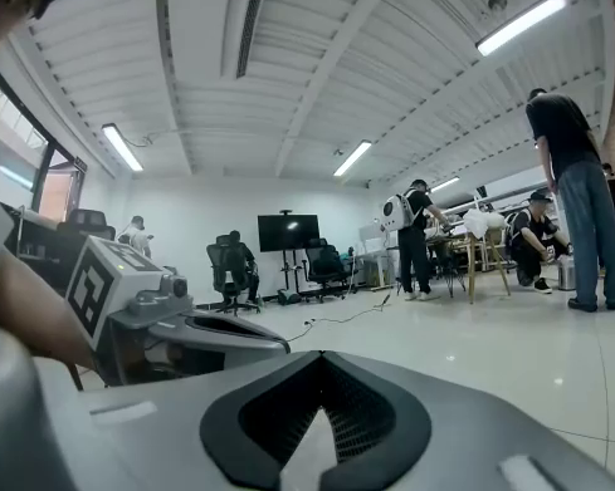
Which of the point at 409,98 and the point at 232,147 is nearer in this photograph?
the point at 409,98

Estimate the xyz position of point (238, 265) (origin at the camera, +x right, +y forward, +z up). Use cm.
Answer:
(-93.1, 247.5, -26.1)

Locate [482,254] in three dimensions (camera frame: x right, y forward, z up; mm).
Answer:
(4377, 3639, -135)

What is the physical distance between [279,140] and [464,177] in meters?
5.425

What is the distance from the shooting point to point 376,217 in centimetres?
491.6

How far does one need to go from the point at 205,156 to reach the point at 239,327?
418.4 cm

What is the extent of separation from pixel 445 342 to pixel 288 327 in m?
1.316

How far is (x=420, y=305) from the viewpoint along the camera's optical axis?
1.748 metres

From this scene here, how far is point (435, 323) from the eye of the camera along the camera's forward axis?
1.148 metres

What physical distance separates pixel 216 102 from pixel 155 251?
279.7 centimetres

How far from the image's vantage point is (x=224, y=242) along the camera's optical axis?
2.449 metres

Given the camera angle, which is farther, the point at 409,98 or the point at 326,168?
the point at 326,168

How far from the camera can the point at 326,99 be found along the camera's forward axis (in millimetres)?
2447

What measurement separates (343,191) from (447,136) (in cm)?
273.3

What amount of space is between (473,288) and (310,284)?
292.4 cm

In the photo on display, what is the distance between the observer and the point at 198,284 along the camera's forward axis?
3.320 m

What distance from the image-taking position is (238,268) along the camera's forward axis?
2.474m

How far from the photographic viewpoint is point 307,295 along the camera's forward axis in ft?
11.375

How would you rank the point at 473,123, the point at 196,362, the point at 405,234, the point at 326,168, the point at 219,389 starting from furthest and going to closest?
the point at 326,168 → the point at 473,123 → the point at 405,234 → the point at 196,362 → the point at 219,389

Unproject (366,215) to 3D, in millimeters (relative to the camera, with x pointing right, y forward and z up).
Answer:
(1575, 4911, 829)

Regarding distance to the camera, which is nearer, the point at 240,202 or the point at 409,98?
the point at 409,98

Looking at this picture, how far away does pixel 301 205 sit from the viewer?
433.6 cm

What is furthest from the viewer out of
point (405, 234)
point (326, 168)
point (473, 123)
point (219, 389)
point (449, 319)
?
point (326, 168)
